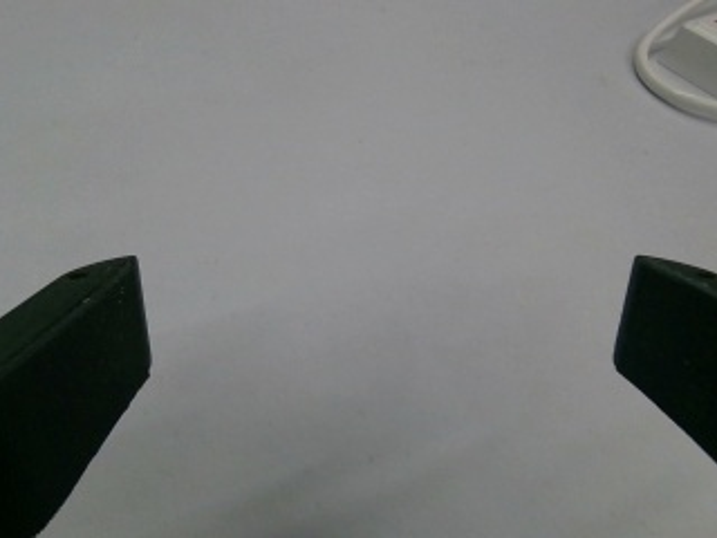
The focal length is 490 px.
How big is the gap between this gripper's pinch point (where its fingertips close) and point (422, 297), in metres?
0.060

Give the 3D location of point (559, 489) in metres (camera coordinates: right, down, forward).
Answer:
(0.055, 0.061, 0.134)

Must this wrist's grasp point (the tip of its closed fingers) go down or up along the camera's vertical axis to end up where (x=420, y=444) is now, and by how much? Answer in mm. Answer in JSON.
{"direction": "down", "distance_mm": 48}

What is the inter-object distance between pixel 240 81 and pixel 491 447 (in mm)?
198

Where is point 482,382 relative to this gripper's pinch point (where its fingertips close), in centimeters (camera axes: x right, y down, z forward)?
(3.1, 3.3, 4.0)

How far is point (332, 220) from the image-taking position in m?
0.187

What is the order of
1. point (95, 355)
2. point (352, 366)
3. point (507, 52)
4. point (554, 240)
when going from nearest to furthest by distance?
point (95, 355) < point (352, 366) < point (554, 240) < point (507, 52)

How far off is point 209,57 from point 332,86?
6.6 centimetres

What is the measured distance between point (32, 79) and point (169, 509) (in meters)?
0.205

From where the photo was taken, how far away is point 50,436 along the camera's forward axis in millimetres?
63

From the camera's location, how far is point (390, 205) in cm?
19.6

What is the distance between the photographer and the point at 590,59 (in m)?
0.300

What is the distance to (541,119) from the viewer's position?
25.0 centimetres

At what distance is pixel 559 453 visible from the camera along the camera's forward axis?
141 mm

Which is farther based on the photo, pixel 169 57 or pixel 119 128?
pixel 169 57

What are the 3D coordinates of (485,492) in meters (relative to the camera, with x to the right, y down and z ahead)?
(0.034, 0.060, 0.131)

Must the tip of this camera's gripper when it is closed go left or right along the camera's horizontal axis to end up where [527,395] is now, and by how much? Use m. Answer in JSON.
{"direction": "right", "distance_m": 0.044}

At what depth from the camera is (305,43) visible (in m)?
0.268

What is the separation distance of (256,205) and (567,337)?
122 mm

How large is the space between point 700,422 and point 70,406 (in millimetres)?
96

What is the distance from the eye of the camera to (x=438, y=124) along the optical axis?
0.236 metres

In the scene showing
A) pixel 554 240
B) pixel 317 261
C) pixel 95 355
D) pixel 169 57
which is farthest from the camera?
pixel 169 57

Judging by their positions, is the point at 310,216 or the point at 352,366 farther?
the point at 310,216

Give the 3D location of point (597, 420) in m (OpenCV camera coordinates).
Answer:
(0.073, 0.046, 0.149)

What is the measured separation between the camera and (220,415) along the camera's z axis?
0.135m

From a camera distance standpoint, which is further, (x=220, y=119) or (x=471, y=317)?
(x=220, y=119)

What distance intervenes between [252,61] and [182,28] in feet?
0.163
